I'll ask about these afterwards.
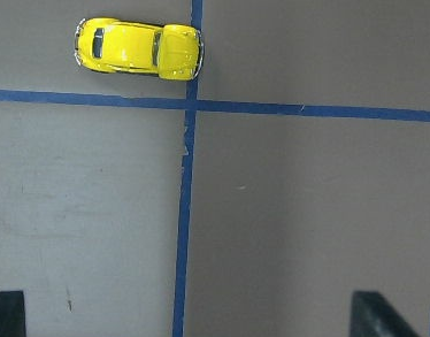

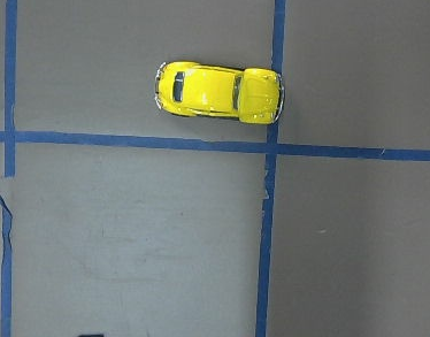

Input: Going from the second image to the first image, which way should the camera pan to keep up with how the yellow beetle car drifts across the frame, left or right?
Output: left
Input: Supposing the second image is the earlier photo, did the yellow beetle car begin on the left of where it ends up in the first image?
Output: no
